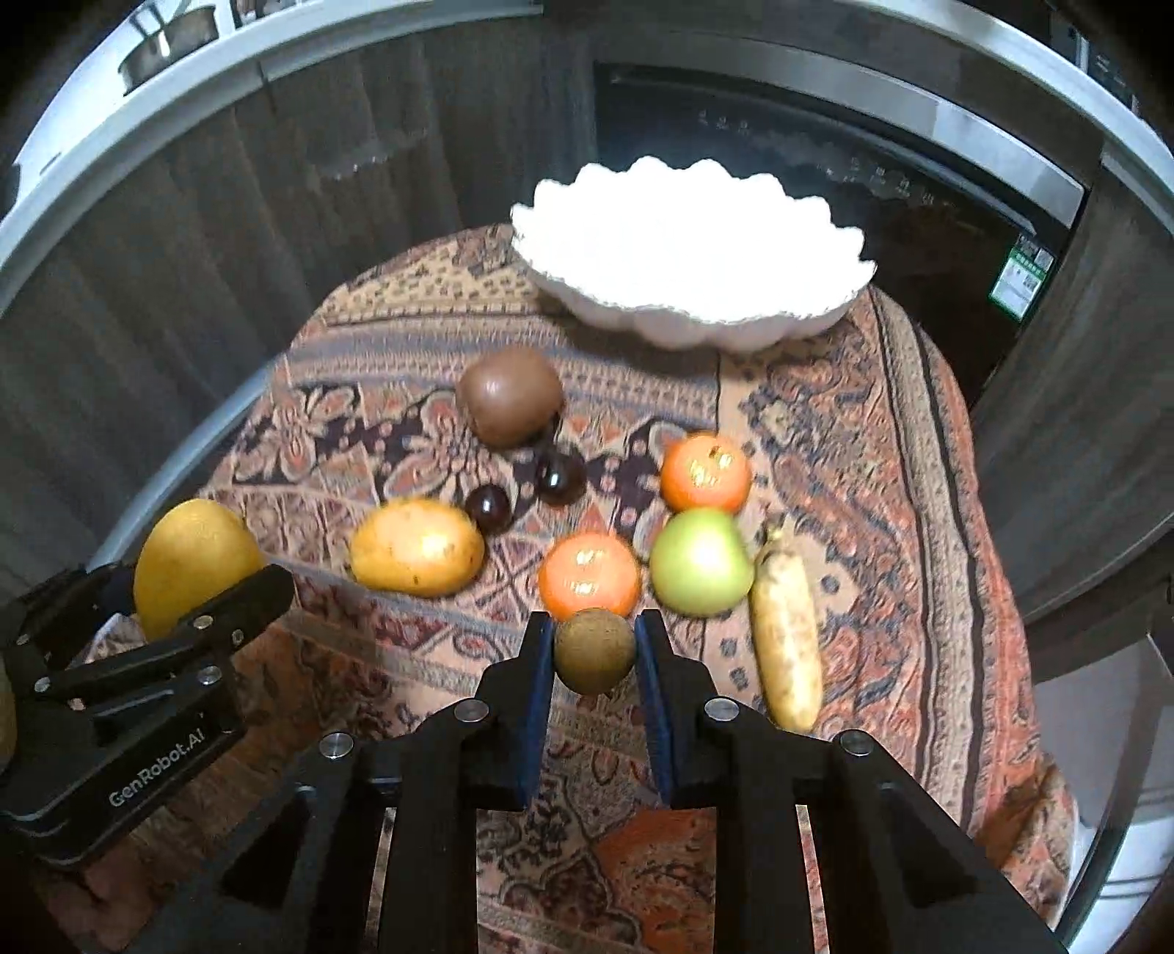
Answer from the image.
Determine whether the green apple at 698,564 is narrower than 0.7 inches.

no

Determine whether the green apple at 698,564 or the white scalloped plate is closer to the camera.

the green apple

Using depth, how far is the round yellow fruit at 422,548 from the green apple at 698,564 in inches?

5.0 inches

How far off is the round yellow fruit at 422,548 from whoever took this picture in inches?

8.0 inches

